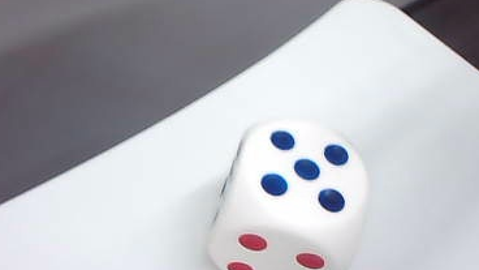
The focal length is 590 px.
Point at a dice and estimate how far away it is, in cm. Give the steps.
Pixel: (293, 197)
Edges: (223, 186), (360, 232)
Span in the image = sqrt((360 - 223)^2 + (232 - 186)^2) = 145 px
True span ≈ 8.2 cm
Depth = focal length * true span / span in the image = 590 * 8.2 / 145 = 33.4 cm
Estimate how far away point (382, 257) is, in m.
0.414
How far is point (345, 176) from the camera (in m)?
0.349
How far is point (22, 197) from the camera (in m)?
0.372
